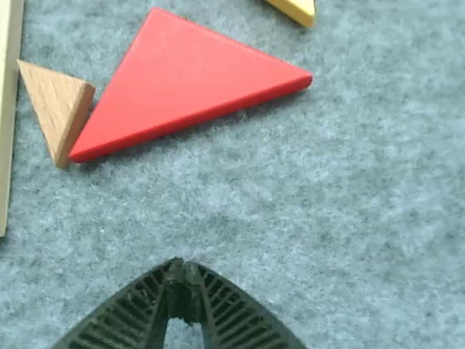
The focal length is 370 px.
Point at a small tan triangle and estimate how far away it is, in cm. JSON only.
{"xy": [61, 96], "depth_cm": 14.2}
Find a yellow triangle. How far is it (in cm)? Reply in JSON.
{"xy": [302, 16], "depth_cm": 14.1}
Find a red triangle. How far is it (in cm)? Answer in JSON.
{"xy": [183, 76], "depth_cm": 13.8}
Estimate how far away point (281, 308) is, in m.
0.131
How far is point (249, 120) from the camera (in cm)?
14.3
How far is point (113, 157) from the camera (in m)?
0.147
